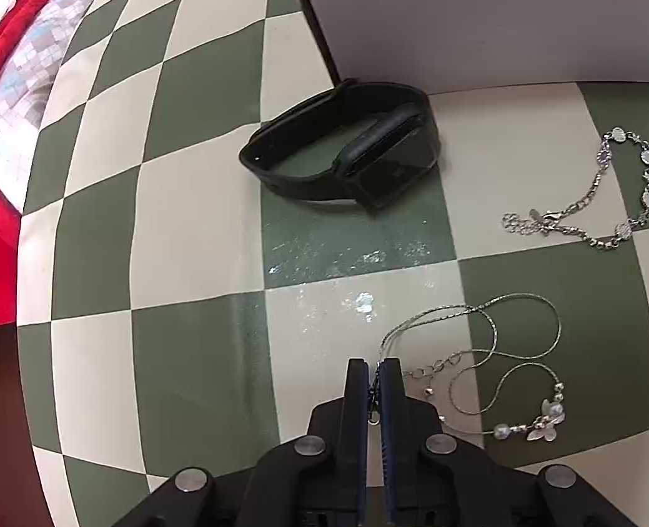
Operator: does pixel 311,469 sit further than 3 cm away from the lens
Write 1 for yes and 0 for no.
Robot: 1
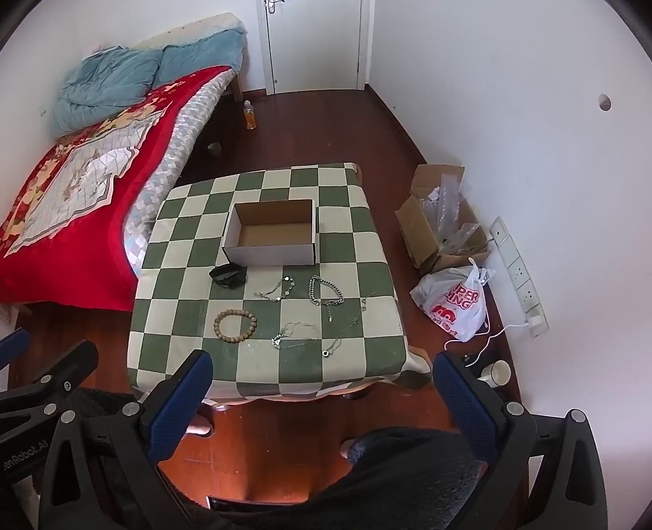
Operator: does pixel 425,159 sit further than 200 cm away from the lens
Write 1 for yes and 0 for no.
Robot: 0
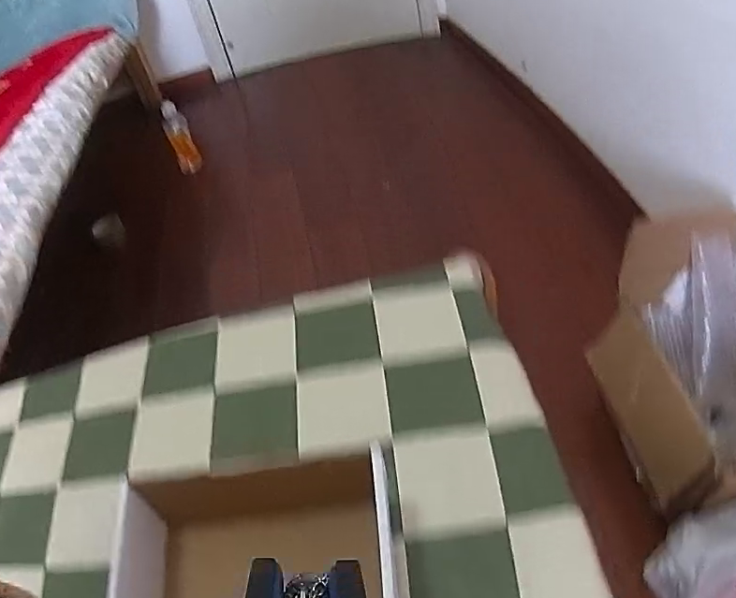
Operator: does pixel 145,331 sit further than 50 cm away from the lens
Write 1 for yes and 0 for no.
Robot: 1
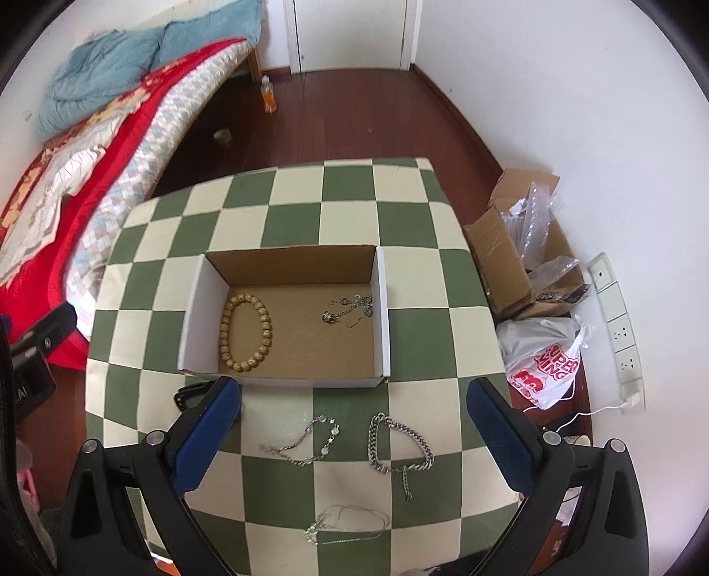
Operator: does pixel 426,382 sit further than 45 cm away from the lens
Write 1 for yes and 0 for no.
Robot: 0
